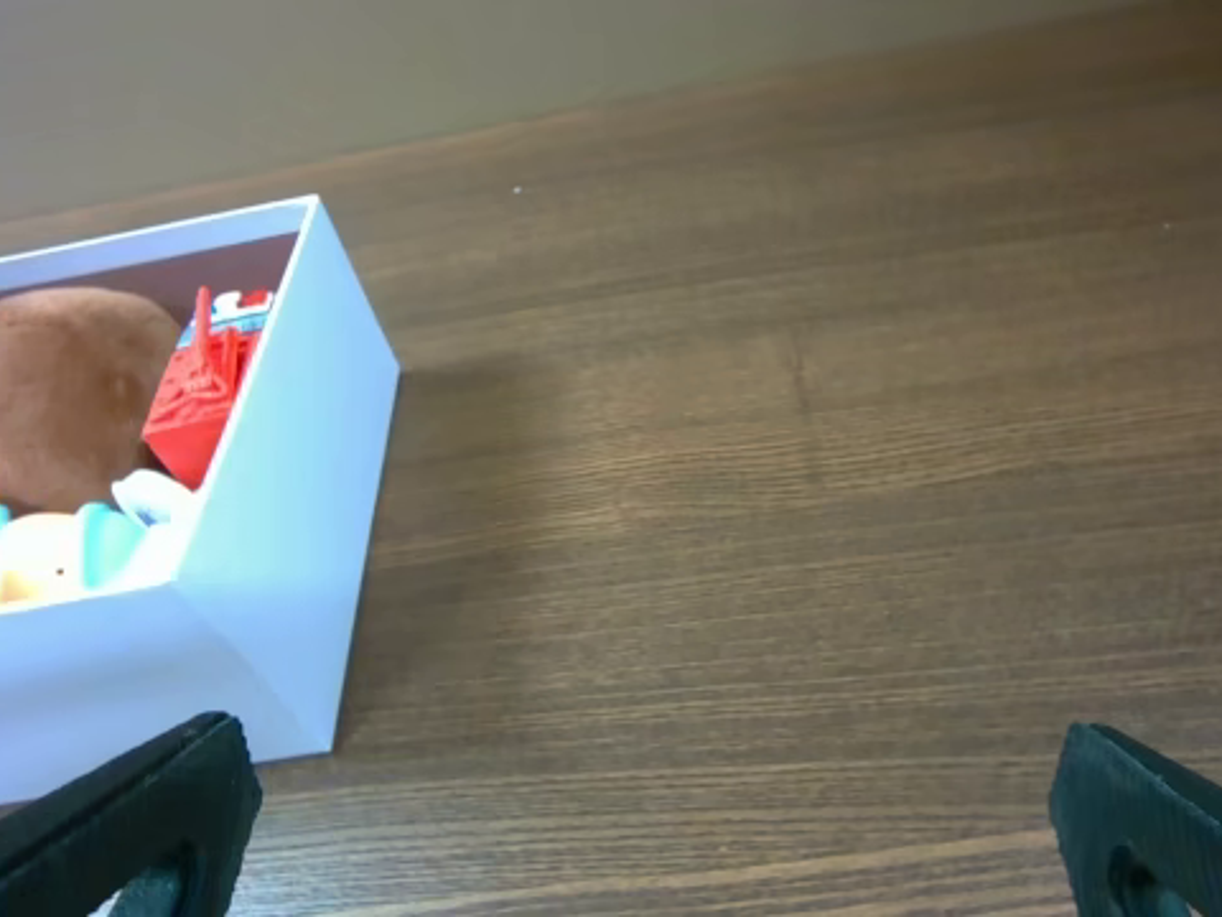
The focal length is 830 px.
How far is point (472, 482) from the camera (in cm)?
33.0
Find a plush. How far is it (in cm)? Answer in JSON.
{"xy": [57, 357], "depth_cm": 29.0}
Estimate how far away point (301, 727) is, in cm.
24.3
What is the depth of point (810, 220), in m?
0.43
